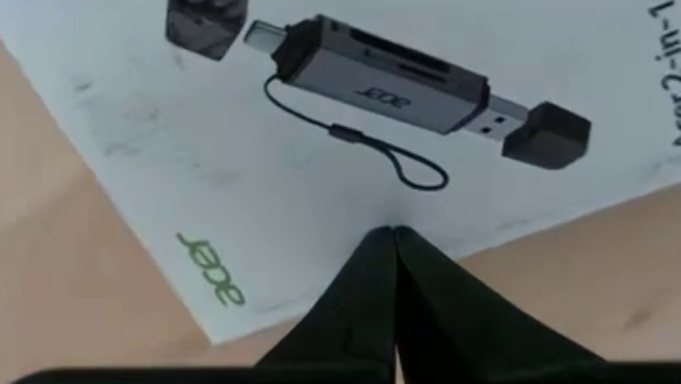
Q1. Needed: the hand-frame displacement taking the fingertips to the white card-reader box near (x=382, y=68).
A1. 0.1 inches left, then 1.5 inches up, then 0.1 inches back.

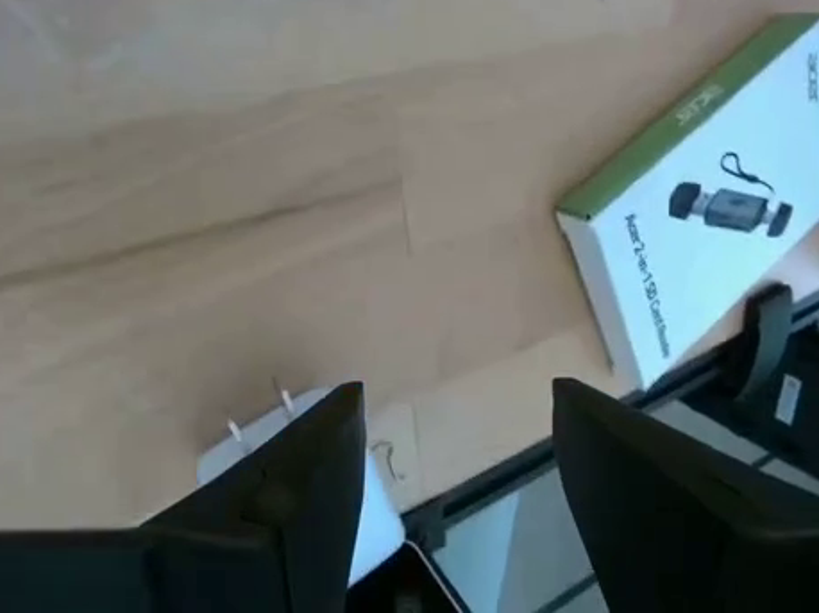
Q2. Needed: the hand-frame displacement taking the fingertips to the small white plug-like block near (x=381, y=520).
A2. 0.6 inches left, then 2.1 inches down, then 1.1 inches forward.

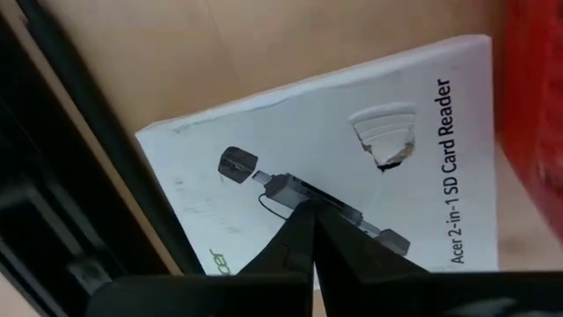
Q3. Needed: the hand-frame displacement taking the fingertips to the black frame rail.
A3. 3.7 inches left, then 0.8 inches up, then 0.6 inches forward.

